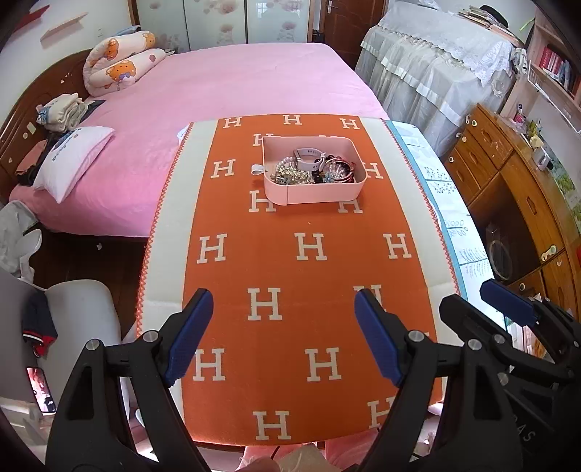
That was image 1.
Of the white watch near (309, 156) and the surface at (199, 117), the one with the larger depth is the surface at (199, 117).
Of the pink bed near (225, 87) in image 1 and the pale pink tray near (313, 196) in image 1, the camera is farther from the pink bed.
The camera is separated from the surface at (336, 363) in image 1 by 24.6cm.
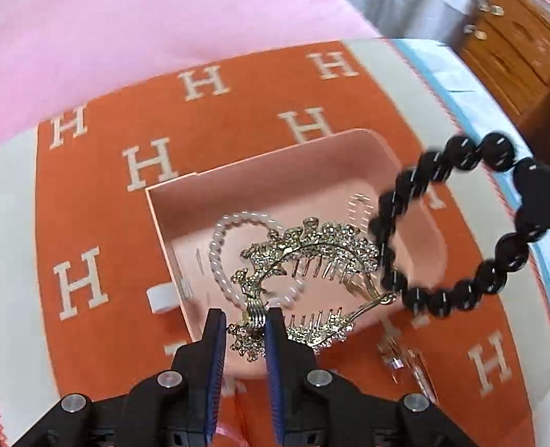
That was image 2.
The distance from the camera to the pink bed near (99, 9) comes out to 57.8cm.
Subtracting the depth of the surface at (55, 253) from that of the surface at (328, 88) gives 9.8cm.
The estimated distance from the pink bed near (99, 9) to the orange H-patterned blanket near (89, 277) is 75.1cm.
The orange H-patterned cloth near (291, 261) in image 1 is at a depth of 32.1cm.
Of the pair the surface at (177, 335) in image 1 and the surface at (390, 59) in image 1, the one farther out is the surface at (390, 59) in image 1.
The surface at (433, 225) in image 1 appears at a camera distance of 36.2cm.
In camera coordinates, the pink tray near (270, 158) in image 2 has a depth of 21.8cm.
